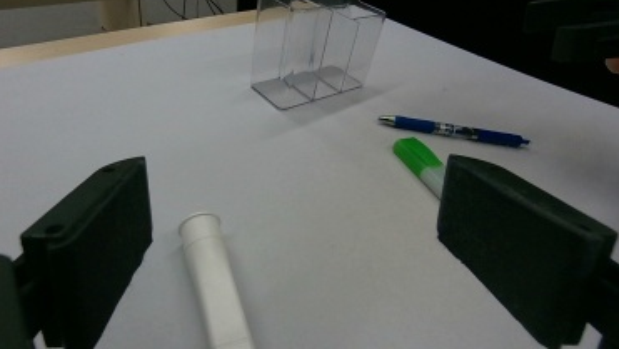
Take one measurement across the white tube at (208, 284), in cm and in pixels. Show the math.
Physical size ≈ 2.0 cm
Edge pixels: (195, 288), (232, 278)
Apparent size = √((232 − 195)² + (288 − 278)²) = 38 px
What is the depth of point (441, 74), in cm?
48.1
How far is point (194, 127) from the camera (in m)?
0.33
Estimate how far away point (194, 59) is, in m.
0.44
